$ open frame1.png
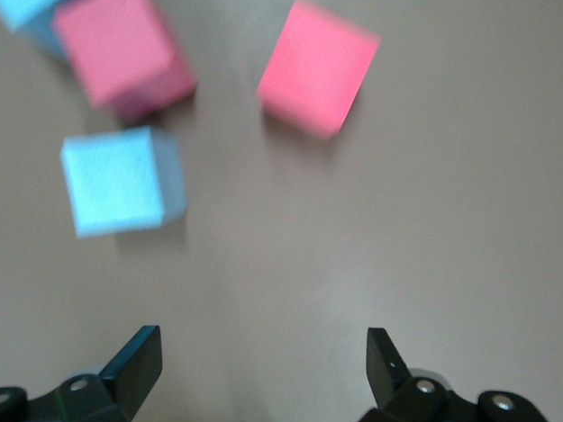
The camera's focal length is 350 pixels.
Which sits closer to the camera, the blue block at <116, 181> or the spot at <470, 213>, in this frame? The blue block at <116, 181>
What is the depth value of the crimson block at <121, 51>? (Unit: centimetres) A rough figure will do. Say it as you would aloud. Twenty-three centimetres
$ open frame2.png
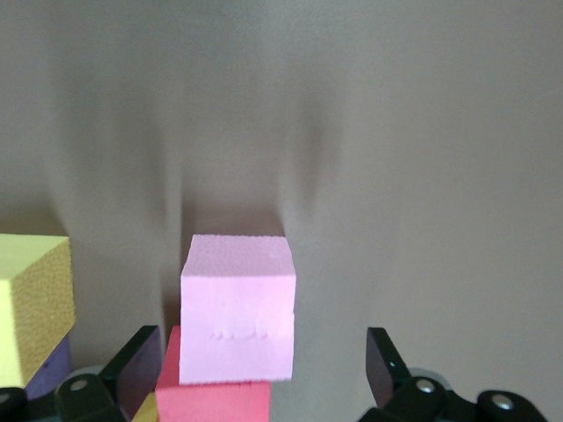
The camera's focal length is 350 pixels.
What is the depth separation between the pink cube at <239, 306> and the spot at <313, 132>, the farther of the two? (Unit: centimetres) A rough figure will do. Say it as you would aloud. Five centimetres
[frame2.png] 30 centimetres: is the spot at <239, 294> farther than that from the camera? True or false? False
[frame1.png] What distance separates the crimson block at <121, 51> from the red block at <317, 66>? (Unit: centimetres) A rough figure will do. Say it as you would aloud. Thirteen centimetres
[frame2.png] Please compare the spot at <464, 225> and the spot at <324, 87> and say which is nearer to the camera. The spot at <324, 87>
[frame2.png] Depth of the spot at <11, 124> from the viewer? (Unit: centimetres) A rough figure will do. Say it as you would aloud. Nineteen centimetres
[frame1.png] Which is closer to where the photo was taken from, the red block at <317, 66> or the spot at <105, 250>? The red block at <317, 66>
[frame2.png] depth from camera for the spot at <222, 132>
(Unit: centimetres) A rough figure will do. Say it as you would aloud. Twenty-one centimetres
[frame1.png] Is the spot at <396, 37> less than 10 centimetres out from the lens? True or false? False
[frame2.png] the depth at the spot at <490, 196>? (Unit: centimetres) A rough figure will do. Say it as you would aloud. Twenty-four centimetres
